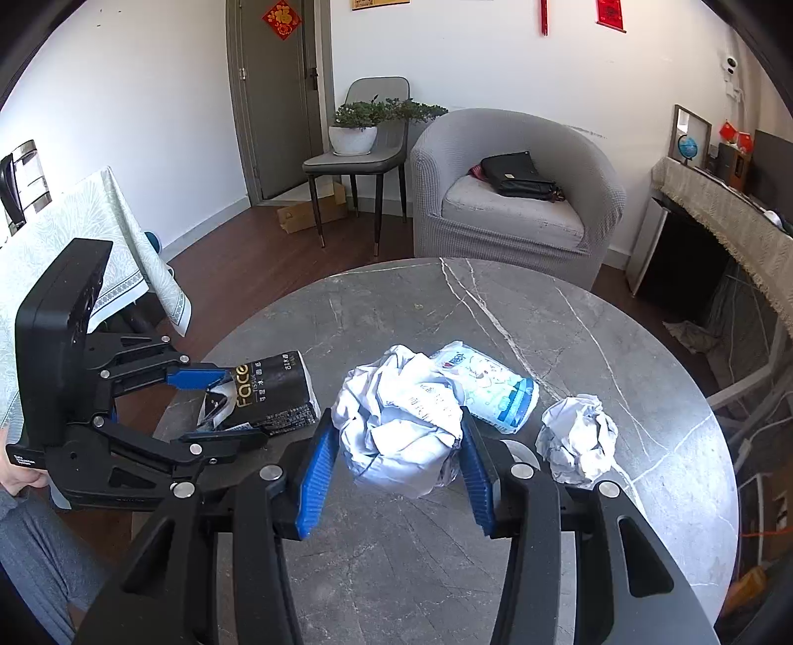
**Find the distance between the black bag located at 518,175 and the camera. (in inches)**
38.4 in

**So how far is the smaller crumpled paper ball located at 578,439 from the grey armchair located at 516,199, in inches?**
39.7 in

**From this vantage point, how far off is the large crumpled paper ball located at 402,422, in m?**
0.097 m

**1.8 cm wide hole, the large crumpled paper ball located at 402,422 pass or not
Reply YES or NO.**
NO

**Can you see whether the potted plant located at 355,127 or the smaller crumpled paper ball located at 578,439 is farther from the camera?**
the potted plant

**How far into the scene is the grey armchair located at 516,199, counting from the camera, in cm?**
93.2 cm

